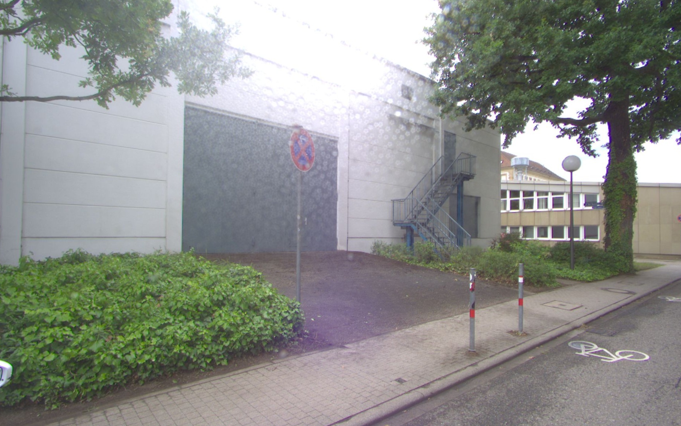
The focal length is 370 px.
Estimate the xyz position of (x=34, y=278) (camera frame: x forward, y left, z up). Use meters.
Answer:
(4.53, 3.79, -0.78)

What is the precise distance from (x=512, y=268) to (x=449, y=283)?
7.06 ft

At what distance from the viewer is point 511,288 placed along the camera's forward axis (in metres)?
9.37

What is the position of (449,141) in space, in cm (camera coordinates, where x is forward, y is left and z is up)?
(1906, -561, 352)

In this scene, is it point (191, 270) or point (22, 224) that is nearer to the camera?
point (191, 270)

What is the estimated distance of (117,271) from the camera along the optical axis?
17.1ft

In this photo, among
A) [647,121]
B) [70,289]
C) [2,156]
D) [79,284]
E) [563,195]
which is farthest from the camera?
[563,195]

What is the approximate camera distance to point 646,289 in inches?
415

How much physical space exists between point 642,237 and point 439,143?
65.8ft

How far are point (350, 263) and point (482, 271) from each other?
3762 millimetres

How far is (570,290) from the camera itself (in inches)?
386

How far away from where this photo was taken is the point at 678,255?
84.8 feet

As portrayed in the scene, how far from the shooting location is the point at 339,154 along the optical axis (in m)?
14.5

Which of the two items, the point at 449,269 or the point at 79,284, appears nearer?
the point at 79,284

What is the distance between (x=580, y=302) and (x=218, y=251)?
377 inches

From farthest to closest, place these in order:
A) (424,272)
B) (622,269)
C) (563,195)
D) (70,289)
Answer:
(563,195) → (622,269) → (424,272) → (70,289)

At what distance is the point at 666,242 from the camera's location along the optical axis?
86.5ft

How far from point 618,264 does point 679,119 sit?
801 cm

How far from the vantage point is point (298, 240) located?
1309cm

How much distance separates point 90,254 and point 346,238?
860cm

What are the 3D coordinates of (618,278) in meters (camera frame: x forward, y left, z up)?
(12.62, -9.49, -2.17)

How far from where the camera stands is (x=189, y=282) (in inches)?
199

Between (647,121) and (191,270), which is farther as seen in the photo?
(647,121)
